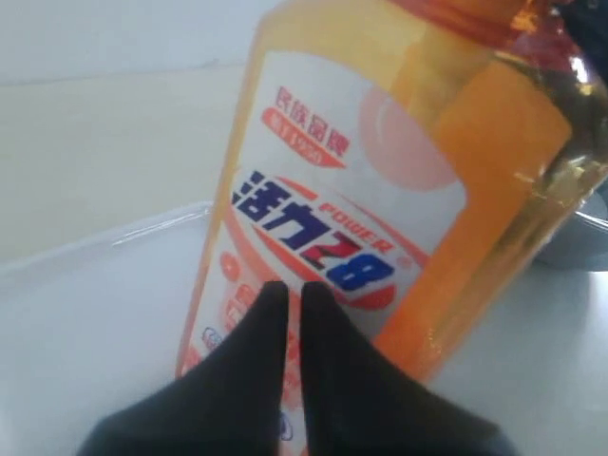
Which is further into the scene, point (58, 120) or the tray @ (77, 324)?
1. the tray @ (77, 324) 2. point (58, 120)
2. point (58, 120)
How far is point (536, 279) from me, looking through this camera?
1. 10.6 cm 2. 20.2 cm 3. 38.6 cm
3. 38.6 cm
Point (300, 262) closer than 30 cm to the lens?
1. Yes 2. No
1. Yes
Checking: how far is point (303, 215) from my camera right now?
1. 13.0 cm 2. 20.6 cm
1. 13.0 cm
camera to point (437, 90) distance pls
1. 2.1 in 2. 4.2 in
2. 4.2 in
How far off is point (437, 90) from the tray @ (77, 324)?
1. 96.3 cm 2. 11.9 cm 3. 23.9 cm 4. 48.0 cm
3. 23.9 cm
